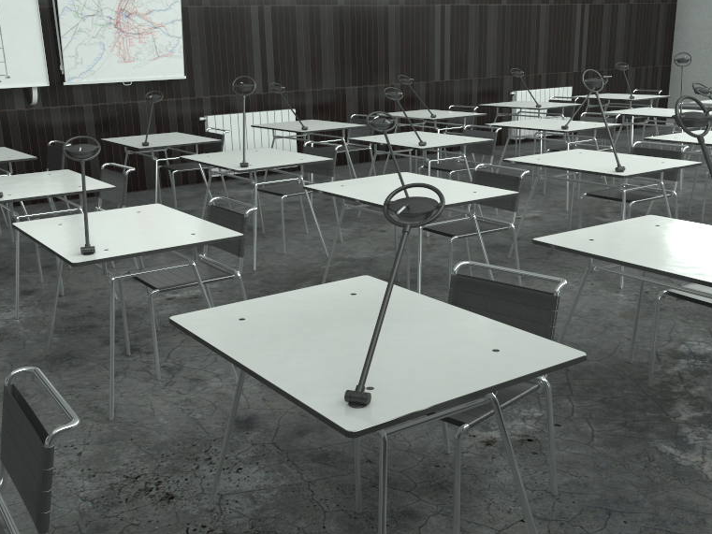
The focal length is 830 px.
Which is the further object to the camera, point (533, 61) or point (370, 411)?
point (533, 61)

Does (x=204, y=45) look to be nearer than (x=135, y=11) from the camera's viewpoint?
No

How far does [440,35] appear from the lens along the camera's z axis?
9.96m

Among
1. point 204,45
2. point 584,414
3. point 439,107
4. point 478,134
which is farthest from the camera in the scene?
point 439,107

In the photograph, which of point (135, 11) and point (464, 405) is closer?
point (464, 405)

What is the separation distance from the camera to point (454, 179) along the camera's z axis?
27.8 ft

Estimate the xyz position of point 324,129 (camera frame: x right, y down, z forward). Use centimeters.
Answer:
(-28, -119, 719)

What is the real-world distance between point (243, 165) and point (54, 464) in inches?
103

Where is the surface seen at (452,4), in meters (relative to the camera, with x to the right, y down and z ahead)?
(1.15, -3.15, 9.97)

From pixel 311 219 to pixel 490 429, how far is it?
3.86 meters

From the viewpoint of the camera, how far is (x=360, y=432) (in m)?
1.64

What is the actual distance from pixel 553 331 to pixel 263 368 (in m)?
0.93

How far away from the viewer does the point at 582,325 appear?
13.6 ft

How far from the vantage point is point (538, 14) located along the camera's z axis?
35.5 feet

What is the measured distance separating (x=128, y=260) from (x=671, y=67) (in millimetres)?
9896

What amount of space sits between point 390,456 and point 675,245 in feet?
4.12

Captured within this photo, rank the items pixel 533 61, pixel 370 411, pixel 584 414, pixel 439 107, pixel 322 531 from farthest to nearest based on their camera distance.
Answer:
pixel 533 61
pixel 439 107
pixel 584 414
pixel 322 531
pixel 370 411

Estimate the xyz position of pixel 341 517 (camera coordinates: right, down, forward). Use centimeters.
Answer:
(-4, 76, 254)

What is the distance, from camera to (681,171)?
299 inches

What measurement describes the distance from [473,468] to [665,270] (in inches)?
35.3

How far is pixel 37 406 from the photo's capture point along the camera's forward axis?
3.32m

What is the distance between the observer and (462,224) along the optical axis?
4.52 m

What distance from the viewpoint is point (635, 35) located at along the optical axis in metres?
12.0
